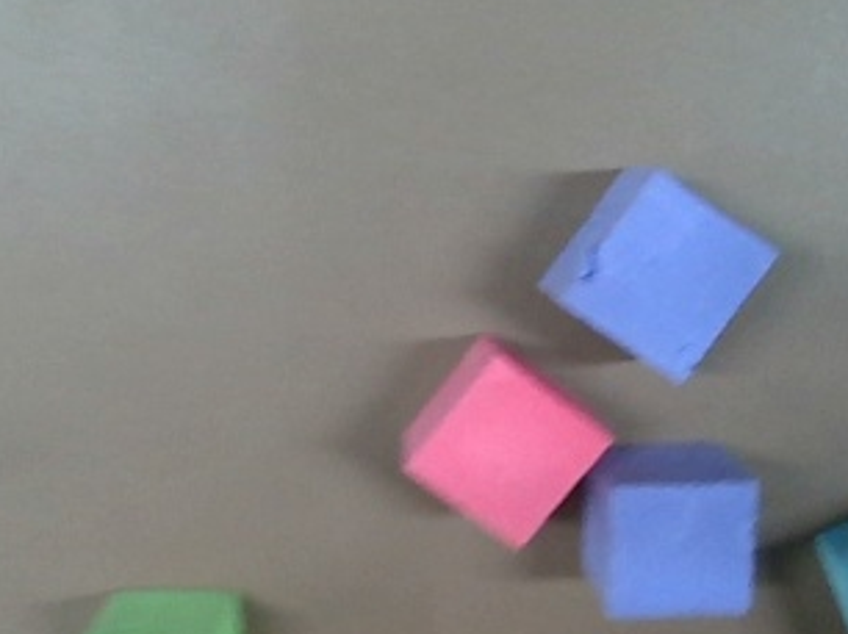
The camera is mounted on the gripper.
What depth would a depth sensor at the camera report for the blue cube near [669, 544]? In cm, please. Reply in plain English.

Seen from the camera, the blue cube near [669, 544] lies at a depth of 44.1 centimeters.

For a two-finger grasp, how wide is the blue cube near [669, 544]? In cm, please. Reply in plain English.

The real-world width of the blue cube near [669, 544] is close to 7.2 centimeters.

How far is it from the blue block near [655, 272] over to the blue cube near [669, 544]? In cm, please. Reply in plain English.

The distance from the blue block near [655, 272] to the blue cube near [669, 544] is 11.1 centimeters.

